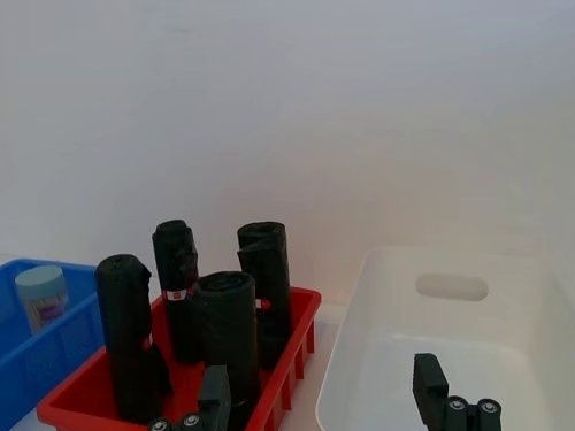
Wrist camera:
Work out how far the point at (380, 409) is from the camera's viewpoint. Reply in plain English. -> The camera is 43.1 cm from the point at (380, 409).
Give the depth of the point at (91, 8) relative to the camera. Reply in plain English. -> That's 59.2 cm.
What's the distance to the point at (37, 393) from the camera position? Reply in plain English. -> I'd estimate 45.4 cm.
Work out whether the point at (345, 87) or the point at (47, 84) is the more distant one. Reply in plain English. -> The point at (47, 84), it's more distant.
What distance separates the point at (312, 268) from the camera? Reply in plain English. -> Maybe 61.7 cm.
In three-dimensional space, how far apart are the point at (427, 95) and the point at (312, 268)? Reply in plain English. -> Looks like 26.6 cm.
